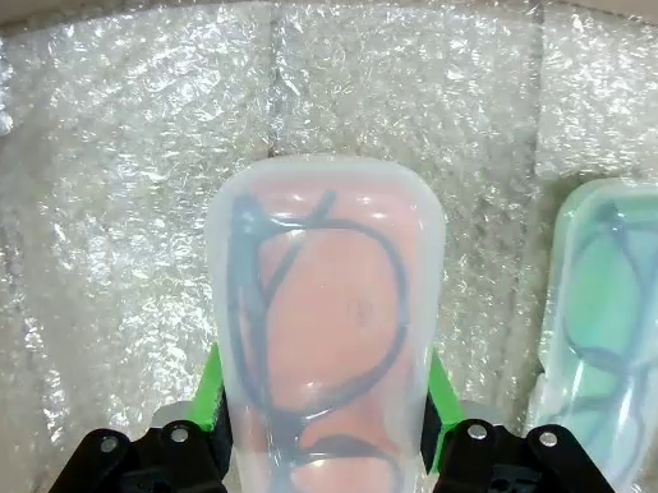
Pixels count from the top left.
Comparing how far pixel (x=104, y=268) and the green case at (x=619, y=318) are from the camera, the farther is pixel (x=104, y=268).
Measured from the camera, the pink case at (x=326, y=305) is 0.11 metres away.
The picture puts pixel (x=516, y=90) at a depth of 0.14 metres.
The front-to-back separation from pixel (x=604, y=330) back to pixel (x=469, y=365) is 0.03 metres.
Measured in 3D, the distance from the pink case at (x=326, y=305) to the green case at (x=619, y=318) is 0.11 metres.
